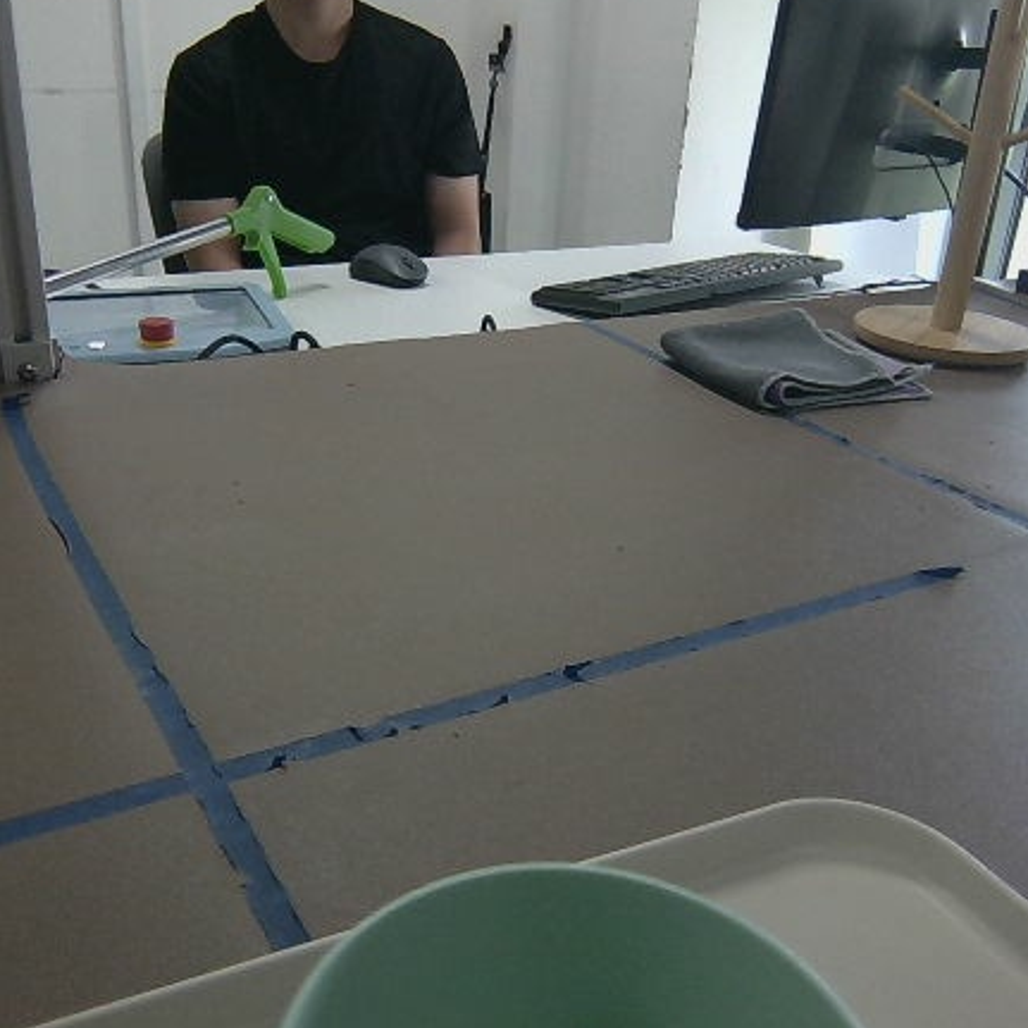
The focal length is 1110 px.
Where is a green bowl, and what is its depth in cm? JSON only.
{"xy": [506, 988], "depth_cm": 19.7}
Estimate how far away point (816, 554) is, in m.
0.479
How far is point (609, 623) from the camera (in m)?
0.416
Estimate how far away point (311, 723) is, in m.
0.348
